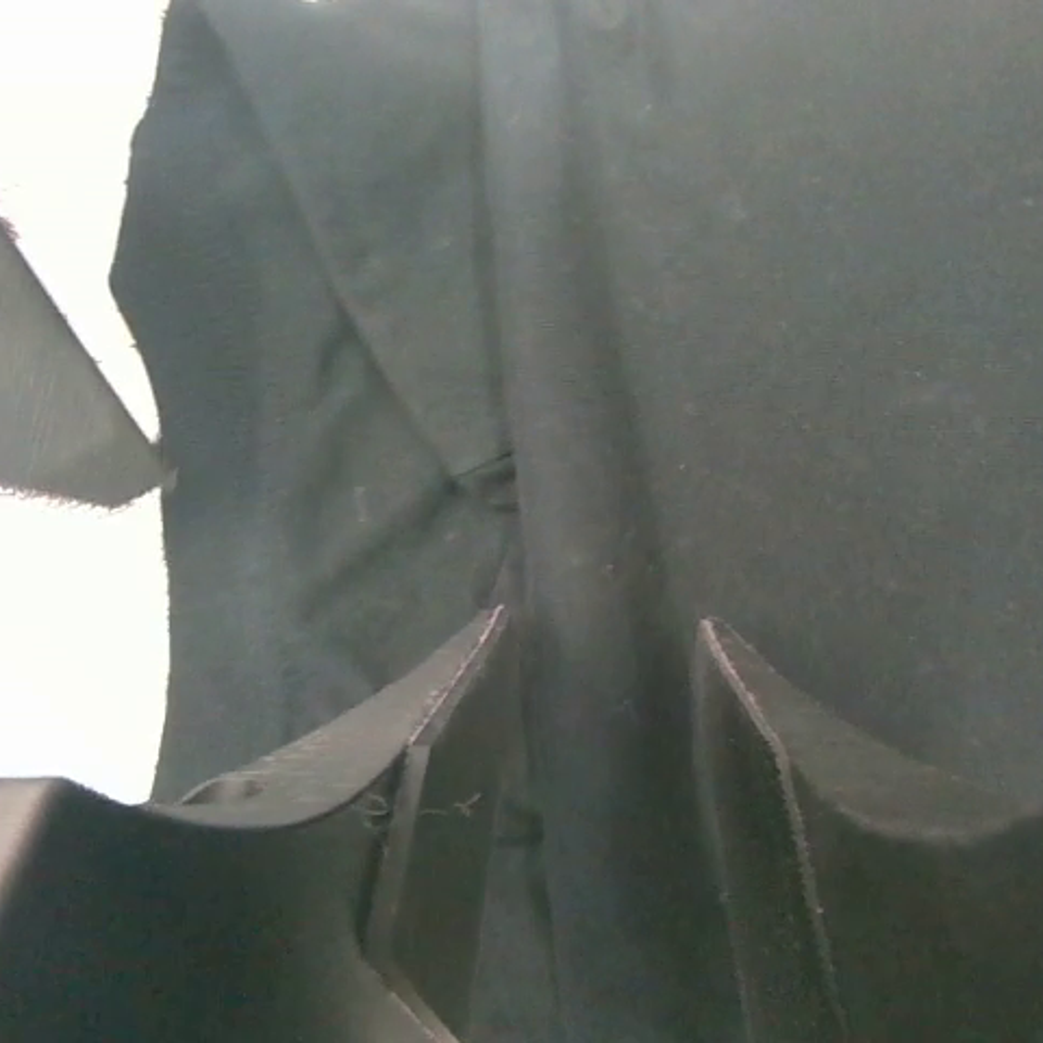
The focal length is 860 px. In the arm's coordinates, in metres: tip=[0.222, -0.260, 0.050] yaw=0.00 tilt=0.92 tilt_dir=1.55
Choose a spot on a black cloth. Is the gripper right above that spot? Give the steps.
Black cloth: pixel (907, 327)
Where the gripper would land: (598, 629)
Error right in the image ≈ 0.057 m
Error up in the image ≈ 0.056 m
Image right, in the arm's axes = (cos(yaw), sin(yaw)) = (cos(0.00), sin(0.00)) = (1.000, 0.000)
Image up, in the arm's axes = (-sin(yaw), cos(yaw)) = (0.000, 1.000)
Move = error right · image right + error up · image up = 0.057 · (1.000, 0.000) + 0.056 · (0.000, 1.000) = (0.057, 0.056) m
Target = tip + move = (0.222, -0.260) + (0.057, 0.056) = (0.279, -0.204) m
Distance to move = √(0.057² + 0.056²) = 0.080 m
Lined up (within 0.02 m)? 0.080 ≥ 0.02, so no
